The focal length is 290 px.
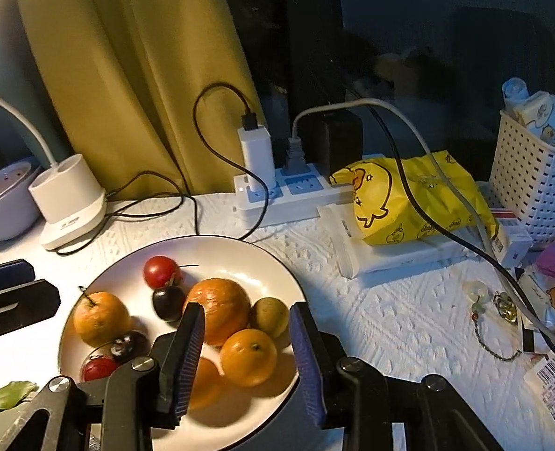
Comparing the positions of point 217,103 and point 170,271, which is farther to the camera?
point 217,103

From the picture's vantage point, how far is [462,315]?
179mm

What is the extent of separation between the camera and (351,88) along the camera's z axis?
1.048 feet

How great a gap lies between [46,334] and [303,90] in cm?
37.4

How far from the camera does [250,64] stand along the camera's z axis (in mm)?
306

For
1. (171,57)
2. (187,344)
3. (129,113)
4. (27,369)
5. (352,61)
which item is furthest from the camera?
(352,61)

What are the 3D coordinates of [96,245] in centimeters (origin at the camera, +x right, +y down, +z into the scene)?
(-20.4, 2.2, 28.1)

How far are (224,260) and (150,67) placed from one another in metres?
0.212

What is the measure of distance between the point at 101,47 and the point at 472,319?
15.82 inches

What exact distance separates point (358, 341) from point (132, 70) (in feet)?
1.052

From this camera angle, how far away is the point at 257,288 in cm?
20.8

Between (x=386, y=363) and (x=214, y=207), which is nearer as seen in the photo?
(x=386, y=363)

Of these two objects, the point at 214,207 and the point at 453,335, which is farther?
the point at 214,207

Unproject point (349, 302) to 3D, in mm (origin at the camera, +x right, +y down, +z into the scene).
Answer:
(54, 57, 206)

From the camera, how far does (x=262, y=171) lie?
279 millimetres

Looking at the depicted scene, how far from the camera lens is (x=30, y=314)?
0.088 meters

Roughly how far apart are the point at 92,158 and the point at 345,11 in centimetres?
37.5

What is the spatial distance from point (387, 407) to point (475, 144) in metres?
0.500

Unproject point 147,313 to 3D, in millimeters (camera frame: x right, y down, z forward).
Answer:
(-99, 69, 200)

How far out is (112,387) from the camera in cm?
5.8

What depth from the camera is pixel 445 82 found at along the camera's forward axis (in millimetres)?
330

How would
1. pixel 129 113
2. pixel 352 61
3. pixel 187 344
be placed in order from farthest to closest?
pixel 352 61
pixel 129 113
pixel 187 344

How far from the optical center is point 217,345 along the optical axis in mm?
163
